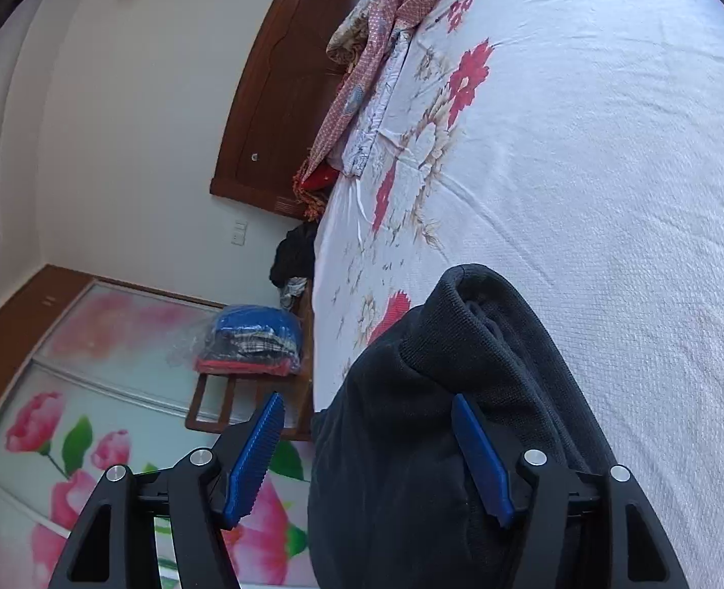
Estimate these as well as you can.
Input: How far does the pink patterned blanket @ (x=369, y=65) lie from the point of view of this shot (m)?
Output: 0.749 m
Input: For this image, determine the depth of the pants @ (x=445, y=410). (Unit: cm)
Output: 11.1 cm
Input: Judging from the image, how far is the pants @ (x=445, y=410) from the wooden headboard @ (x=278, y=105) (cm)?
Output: 172.9 cm
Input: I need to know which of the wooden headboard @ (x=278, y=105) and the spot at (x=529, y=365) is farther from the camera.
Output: the wooden headboard @ (x=278, y=105)
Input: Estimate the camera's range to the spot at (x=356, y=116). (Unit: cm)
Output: 91.0 cm
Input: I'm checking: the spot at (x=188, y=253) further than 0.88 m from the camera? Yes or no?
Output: yes
